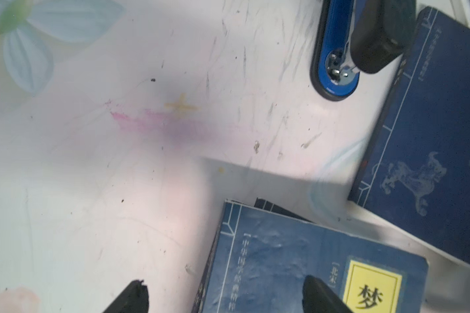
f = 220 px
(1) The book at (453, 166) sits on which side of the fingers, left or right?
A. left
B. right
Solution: B. right
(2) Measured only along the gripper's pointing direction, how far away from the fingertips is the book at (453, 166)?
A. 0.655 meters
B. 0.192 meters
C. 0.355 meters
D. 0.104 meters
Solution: D. 0.104 meters
